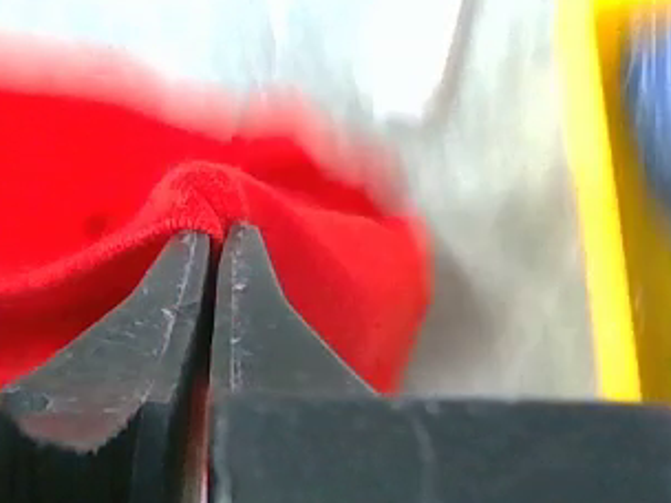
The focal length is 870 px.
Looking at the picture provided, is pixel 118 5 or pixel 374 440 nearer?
pixel 374 440

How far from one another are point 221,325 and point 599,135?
0.256 m

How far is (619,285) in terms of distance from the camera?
0.315 metres

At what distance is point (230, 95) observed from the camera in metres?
0.435

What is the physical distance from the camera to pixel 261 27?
438mm

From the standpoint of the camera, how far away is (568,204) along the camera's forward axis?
1.268 ft

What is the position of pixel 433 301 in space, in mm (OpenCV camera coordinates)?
(42, 21, 392)

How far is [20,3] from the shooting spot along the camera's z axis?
18.88 inches

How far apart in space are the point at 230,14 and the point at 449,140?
0.445 feet

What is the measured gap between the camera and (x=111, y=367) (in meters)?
0.086

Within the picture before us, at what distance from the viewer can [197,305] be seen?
0.107 m

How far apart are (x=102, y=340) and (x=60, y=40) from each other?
1.364 ft

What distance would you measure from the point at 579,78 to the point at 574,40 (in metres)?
0.016

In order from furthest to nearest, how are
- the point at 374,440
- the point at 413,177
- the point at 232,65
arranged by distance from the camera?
the point at 232,65
the point at 413,177
the point at 374,440

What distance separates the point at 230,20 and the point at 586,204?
0.702ft

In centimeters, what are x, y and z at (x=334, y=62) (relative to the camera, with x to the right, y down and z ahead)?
(-0.1, -9.4, 42.5)

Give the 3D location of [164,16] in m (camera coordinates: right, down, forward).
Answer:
(-0.093, -0.127, 0.454)

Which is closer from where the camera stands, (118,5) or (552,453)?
(552,453)

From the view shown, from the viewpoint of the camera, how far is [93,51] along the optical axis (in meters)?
0.461

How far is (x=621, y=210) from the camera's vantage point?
359 millimetres

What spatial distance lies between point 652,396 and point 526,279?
0.070 m

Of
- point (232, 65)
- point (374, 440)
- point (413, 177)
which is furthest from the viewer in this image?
point (232, 65)
